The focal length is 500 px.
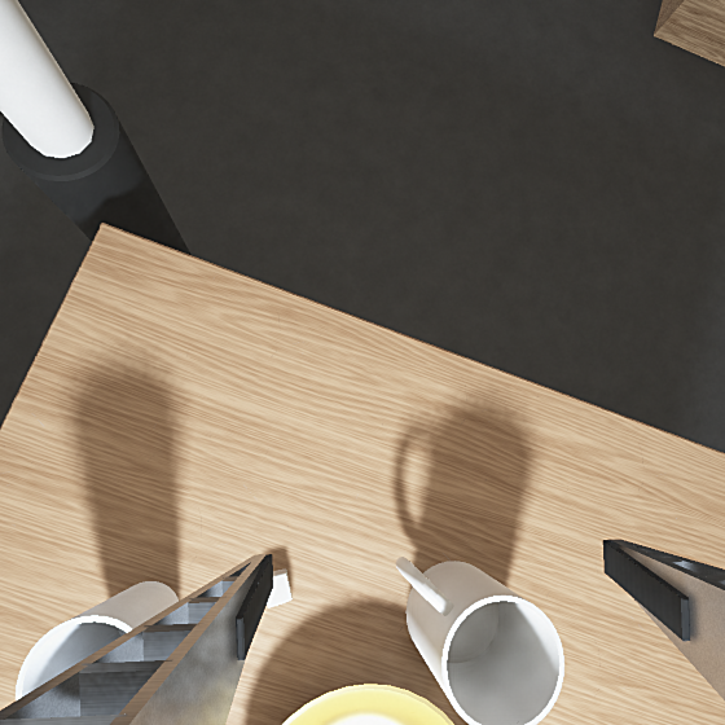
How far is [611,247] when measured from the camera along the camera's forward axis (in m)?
1.270

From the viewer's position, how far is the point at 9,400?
3.343 feet

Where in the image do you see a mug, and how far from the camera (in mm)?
(487, 646), 396 mm

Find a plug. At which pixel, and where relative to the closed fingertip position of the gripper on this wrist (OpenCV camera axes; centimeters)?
(280, 588), offset (-8.1, 11.9, 24.6)

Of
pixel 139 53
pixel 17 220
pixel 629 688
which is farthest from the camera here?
pixel 139 53

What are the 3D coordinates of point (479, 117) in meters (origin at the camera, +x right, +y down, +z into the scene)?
(0.303, -0.635, 1.283)

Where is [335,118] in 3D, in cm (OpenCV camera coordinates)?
(-6.6, -60.4, 122.7)

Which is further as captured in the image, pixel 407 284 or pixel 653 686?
pixel 407 284

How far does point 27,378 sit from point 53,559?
0.139 meters

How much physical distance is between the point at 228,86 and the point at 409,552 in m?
1.205

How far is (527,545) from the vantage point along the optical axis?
1.370 feet

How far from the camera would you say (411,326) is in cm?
116.2

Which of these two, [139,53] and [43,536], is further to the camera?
[139,53]

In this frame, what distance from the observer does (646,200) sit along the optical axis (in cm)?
130.9

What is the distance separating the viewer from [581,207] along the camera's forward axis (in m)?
1.278

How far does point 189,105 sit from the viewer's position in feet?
3.876

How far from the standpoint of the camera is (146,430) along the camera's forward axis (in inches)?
15.46

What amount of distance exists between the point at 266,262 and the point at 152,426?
0.801 metres

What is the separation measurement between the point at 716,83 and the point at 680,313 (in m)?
0.710
